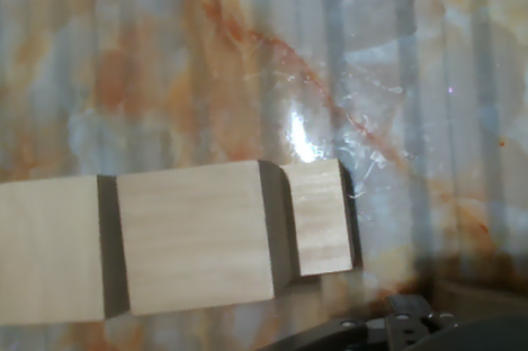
Q1. The wooden cube located at (315, 177) — how wide is it in reality? Use a full sentence.
A1. The width across the wooden cube located at (315, 177) works out to 27 millimetres.

Q2. How long is the wooden cube located at (315, 177) please? Use a full sentence.
A2. The maximum extent of the wooden cube located at (315, 177) is roughly 56 millimetres.

Q3. For the log: distance between the block located at (52, 272) and the wooden cube located at (315, 177)? Use a full sentence.
A3. The distance of the block located at (52, 272) from the wooden cube located at (315, 177) is about 127 millimetres.

Q4. The block located at (52, 272) and the wooden cube located at (315, 177): which is further from the camera? Use a full sentence.
A4. Of the block located at (52, 272) and the wooden cube located at (315, 177), the one farther from the camera is the wooden cube.

